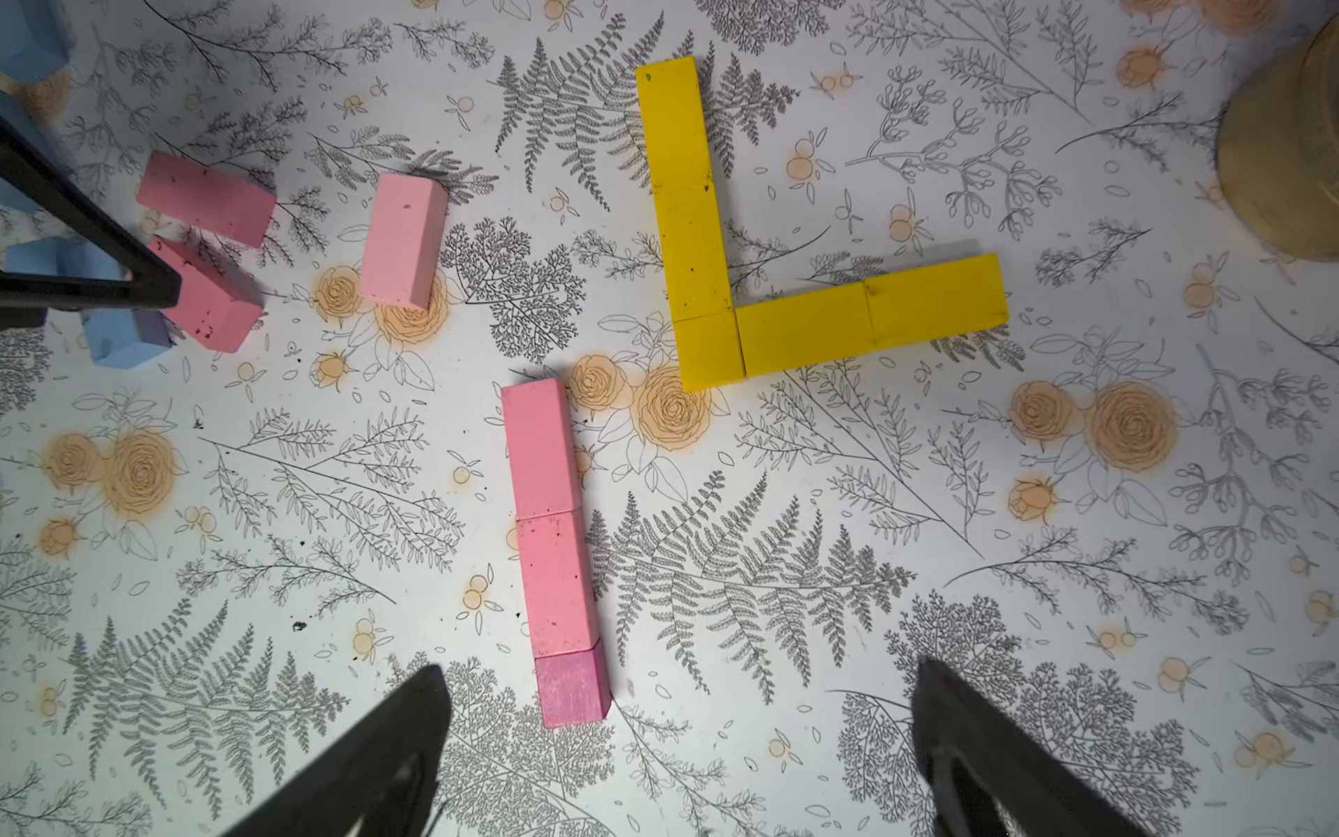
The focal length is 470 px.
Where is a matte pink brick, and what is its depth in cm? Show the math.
Pixel: (574, 675)
Edge pixels: (538, 690), (608, 679)
Size in the image = √((608 - 538)² + (690 - 679)²) = 71 px
Real size ≈ 3.2 cm
Distance from the camera = focal length × real size / size in the image = 470 × 3.2 / 71 = 21.2 cm
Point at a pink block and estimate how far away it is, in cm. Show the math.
Pixel: (192, 193)
Edge pixels: (197, 226), (217, 170)
Size in the image = √((217 - 197)² + (226 - 170)²) = 59 px
Real size ≈ 2.9 cm
Distance from the camera = focal length × real size / size in the image = 470 × 2.9 / 59 = 23.1 cm
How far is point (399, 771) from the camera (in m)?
0.08
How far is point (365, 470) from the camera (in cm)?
24.8
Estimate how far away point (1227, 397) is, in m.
0.22
